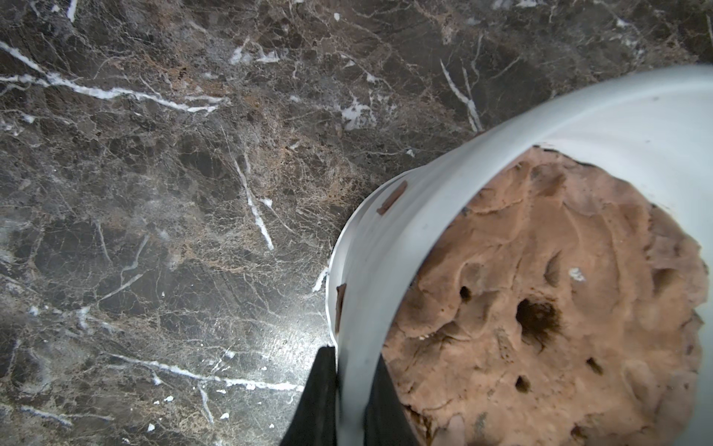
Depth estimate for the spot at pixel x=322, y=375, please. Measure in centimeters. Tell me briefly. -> Seen from the camera, the spot at pixel x=322, y=375 lies at a depth of 7.8 cm.
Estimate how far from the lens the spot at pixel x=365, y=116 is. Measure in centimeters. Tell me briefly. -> The estimated depth of the spot at pixel x=365, y=116 from the camera is 23.5 cm.
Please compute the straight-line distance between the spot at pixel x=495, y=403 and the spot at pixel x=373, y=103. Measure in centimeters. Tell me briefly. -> Between the spot at pixel x=495, y=403 and the spot at pixel x=373, y=103, the distance is 22.0 cm.
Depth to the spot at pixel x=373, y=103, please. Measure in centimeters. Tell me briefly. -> The spot at pixel x=373, y=103 has a depth from the camera of 23.5 cm.
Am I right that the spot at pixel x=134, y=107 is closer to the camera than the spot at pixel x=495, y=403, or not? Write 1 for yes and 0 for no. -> 0
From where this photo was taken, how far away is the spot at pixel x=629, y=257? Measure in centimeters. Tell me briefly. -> Measured from the camera, the spot at pixel x=629, y=257 is 10.0 cm away.
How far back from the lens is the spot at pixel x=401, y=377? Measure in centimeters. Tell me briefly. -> Relative to the camera, the spot at pixel x=401, y=377 sits at a depth of 9.8 cm.
